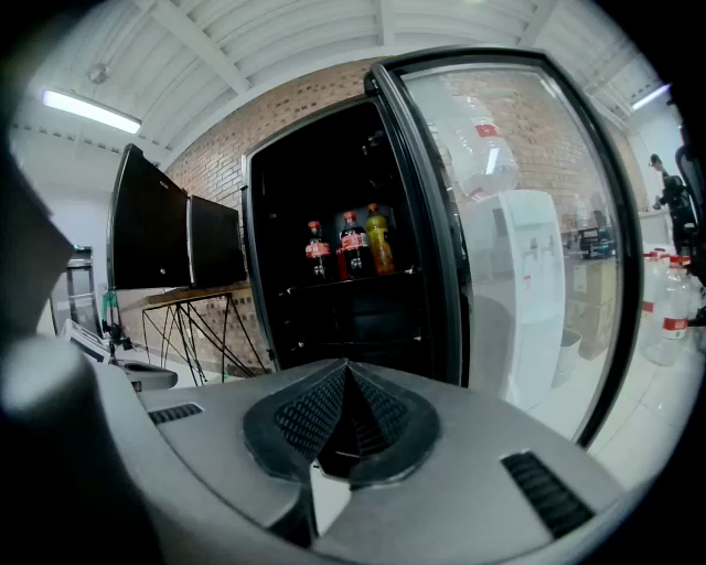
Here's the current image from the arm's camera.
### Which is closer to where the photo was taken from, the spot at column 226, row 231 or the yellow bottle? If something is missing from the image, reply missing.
The yellow bottle is closest.

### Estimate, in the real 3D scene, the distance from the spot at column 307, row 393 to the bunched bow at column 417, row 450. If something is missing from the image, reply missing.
missing

